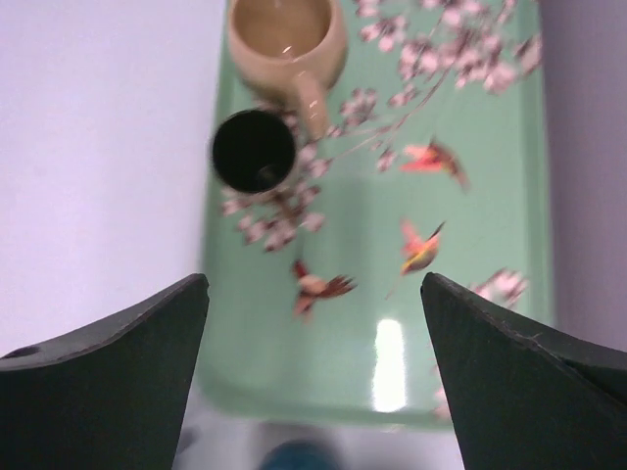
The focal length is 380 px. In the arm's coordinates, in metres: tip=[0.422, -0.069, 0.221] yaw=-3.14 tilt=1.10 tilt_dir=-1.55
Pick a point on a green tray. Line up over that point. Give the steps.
Green tray: at (354, 361)
Spot straight below the gripper: (325, 303)
Error right in the picture ≈ 0.024 m
Error up in the picture ≈ -0.050 m
Picture right, in the arm's axes = (cos(yaw), sin(yaw)) = (cos(-3.14), sin(-3.14)) = (-1.000, -0.002)
Picture up, in the arm's axes = (-sin(yaw), cos(yaw)) = (0.002, -1.000)
Move = error right × picture right + error up × picture up = 0.024 × (-1.000, -0.002) + (-0.050) × (0.002, -1.000) = (-0.024, 0.050) m
New position = tip + move = (0.422, -0.069) + (-0.024, 0.050) = (0.398, -0.019) m
Length of the move = √((-0.024)² + 0.050²) = 0.055 m
Lined up before moving (within 0.02 m)? 0.055 ≥ 0.02, so no
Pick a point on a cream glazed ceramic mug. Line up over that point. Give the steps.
Cream glazed ceramic mug: at (288, 44)
Spot straight below the gripper: (325, 303)
Error right in the picture ≈ -0.032 m
Error up in the picture ≈ 0.229 m
Picture right, in the arm's axes = (cos(yaw), sin(yaw)) = (cos(-3.14), sin(-3.14)) = (-1.000, -0.002)
Picture up, in the arm's axes = (-sin(yaw), cos(yaw)) = (0.002, -1.000)
Move = error right × picture right + error up × picture up = -0.032 × (-1.000, -0.002) + 0.229 × (0.002, -1.000) = (0.032, -0.229) m
New position = tip + move = (0.422, -0.069) + (0.032, -0.229) = (0.454, -0.298) m
Length of the move = √(0.032² + (-0.229)²) = 0.231 m
Lined up before moving (within 0.02 m)? 0.231 ≥ 0.02, so no
